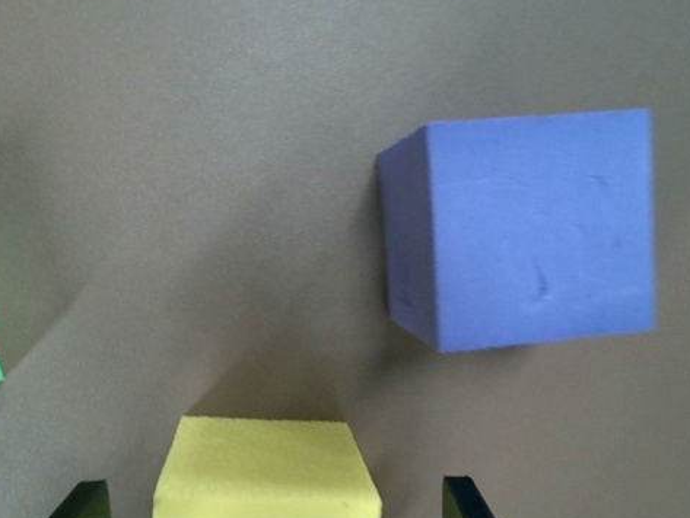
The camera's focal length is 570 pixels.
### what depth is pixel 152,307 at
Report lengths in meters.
0.193 m

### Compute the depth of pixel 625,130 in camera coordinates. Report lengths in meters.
0.151 m

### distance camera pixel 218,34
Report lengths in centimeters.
19.1 cm

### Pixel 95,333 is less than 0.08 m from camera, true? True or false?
false

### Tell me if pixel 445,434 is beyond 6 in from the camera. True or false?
true

